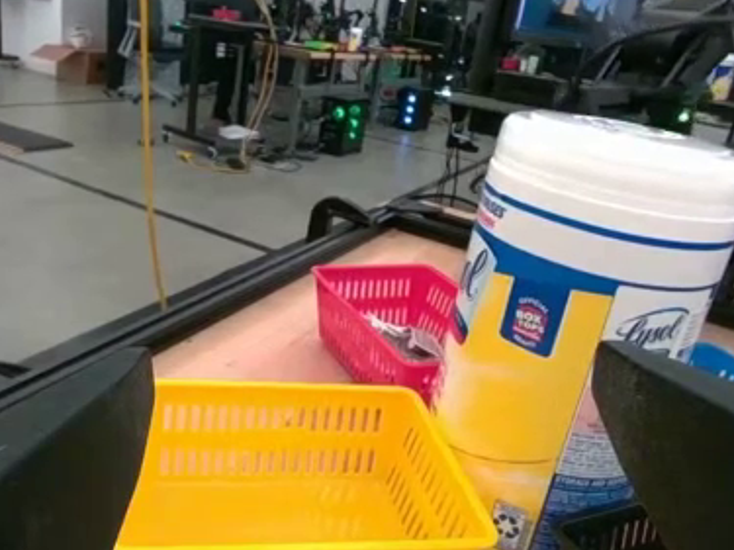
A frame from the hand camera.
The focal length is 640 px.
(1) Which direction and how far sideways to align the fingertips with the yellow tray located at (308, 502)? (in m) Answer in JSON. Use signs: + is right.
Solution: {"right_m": -0.012}
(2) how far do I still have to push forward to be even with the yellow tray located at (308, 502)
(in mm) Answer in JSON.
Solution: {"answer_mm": 168}
